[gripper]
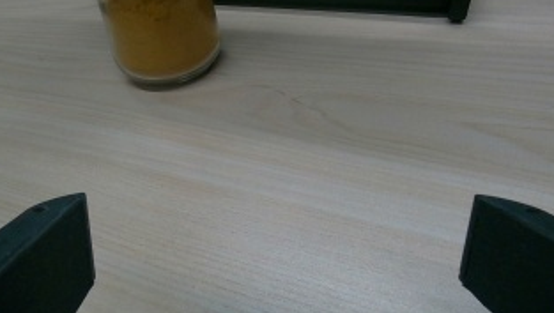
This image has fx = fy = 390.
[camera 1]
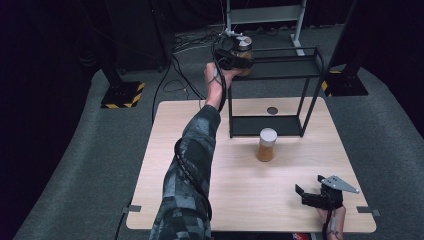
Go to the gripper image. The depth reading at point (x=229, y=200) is 21.9 centimeters.
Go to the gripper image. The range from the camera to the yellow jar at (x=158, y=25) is 26.8 centimeters.
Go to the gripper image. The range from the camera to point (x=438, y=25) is 33.6 centimeters.
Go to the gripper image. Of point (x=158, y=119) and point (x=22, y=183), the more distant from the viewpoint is point (x=158, y=119).
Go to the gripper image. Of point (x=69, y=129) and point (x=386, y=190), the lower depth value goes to point (x=386, y=190).
